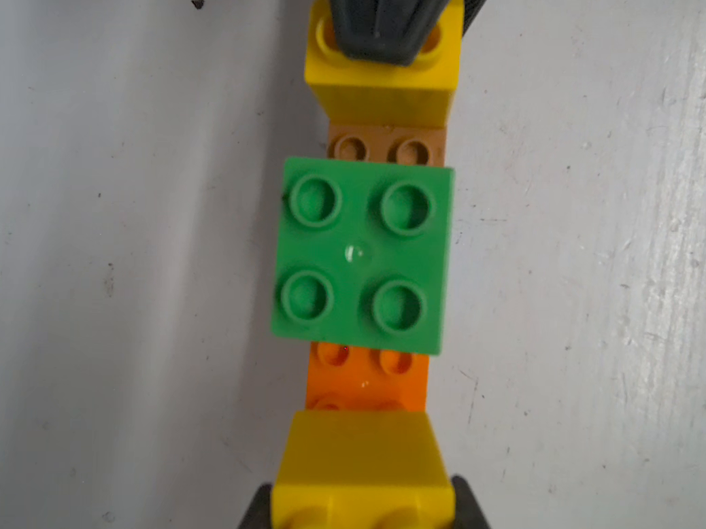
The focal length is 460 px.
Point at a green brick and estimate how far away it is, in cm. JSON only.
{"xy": [364, 214], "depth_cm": 8.8}
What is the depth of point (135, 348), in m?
0.19
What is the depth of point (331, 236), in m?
0.09
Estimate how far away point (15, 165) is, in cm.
20.5
